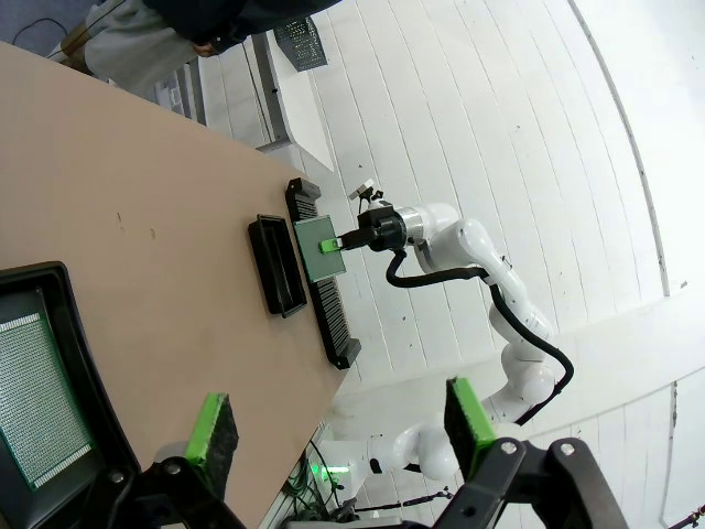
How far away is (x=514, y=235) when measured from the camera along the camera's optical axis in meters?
2.006

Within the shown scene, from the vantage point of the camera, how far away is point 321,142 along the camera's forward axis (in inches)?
62.31

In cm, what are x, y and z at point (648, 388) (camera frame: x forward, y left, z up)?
(186.7, -179.8, -71.6)

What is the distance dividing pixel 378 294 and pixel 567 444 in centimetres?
203.7

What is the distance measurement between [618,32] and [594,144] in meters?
0.860

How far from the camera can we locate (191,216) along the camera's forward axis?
513 millimetres

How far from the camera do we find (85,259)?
31.1 centimetres

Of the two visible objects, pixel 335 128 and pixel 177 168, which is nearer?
pixel 177 168

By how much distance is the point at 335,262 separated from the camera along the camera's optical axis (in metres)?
0.759

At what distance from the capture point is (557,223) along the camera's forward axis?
1952 millimetres

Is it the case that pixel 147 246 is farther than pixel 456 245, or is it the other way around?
pixel 456 245

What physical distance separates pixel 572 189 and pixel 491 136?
532 millimetres

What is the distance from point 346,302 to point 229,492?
1.739 m

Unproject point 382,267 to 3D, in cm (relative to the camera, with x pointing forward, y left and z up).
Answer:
(211.1, -16.4, 1.7)

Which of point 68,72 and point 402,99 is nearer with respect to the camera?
point 68,72

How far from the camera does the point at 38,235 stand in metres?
0.258

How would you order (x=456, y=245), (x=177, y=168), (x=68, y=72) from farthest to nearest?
(x=456, y=245) > (x=177, y=168) > (x=68, y=72)

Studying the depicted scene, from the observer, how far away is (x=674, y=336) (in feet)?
5.960

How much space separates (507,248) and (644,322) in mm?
979

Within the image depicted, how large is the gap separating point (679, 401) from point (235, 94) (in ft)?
11.283

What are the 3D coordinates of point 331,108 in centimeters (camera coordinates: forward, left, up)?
(214.0, 11.8, 91.8)

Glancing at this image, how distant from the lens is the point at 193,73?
2224mm

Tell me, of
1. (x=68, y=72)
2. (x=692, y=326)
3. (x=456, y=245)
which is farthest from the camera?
(x=692, y=326)
